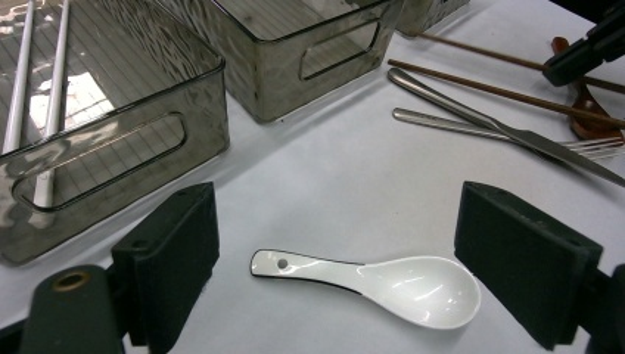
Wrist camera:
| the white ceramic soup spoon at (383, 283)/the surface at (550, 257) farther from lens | white ceramic soup spoon at (383, 283) |
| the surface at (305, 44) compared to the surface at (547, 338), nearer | surface at (547, 338) |
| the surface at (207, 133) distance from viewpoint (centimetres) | 21.0 |
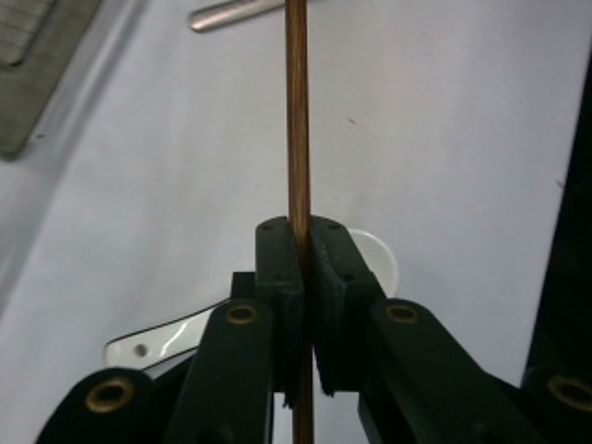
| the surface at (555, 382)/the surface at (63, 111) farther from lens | surface at (63, 111) |
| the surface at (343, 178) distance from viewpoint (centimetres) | 20.4 |
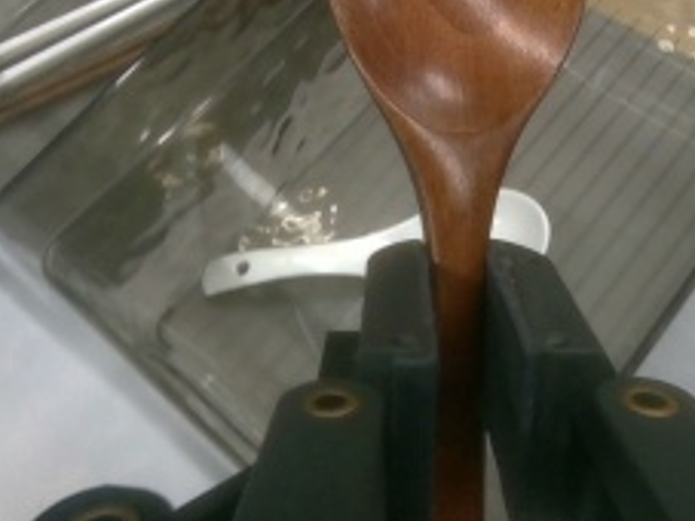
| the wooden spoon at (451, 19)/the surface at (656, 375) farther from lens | surface at (656, 375) |
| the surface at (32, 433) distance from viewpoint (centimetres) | 26.4 |
